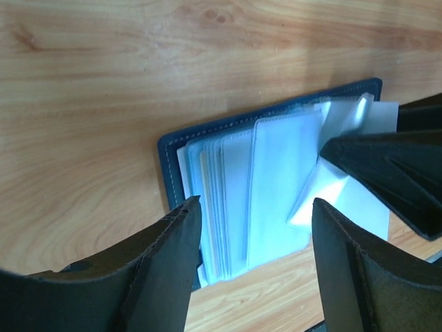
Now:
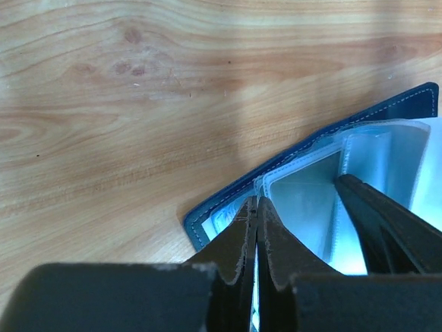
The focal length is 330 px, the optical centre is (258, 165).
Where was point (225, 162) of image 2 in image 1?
[268, 106]
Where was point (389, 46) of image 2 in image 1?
[399, 35]
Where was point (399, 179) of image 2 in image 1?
hidden
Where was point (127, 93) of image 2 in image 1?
[211, 35]
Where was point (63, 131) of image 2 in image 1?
[165, 55]
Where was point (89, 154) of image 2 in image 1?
[177, 77]
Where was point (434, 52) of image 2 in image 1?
[434, 48]
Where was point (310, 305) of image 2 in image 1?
on the gripper
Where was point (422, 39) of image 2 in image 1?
[426, 35]
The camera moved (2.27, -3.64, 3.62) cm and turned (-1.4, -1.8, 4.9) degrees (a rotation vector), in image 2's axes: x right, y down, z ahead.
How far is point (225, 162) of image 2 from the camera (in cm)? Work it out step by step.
In image 1: (268, 106)
Lens distortion: small
With the camera's turn undone = (268, 106) rotated by (1.4, 1.8, -4.9) degrees = (273, 96)
Shift in y = 96 - 162 = -66 px
Pixels from centre = 96 - 165 = -69 px
Depth = (focal length * move down - pixels from centre * move ahead) / shift = (330 * (-3.64) - (-69) * 3.62) / (-66) = (-1201.2 - (-249.78)) / (-66) = -951.42 / (-66) = 14.4 cm
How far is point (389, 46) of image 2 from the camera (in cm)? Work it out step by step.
In image 1: (399, 35)
Lens distortion: small
With the camera's turn undone = (399, 35) rotated by (1.4, 1.8, -4.9) degrees = (401, 11)
Shift in y = 11 - 46 = -35 px
Pixels from centre = 11 - 165 = -154 px
Depth = (focal length * move down - pixels from centre * move ahead) / shift = (330 * (-3.64) - (-154) * 3.62) / (-35) = (-1201.2 - (-557.48)) / (-35) = -643.72 / (-35) = 18.4 cm
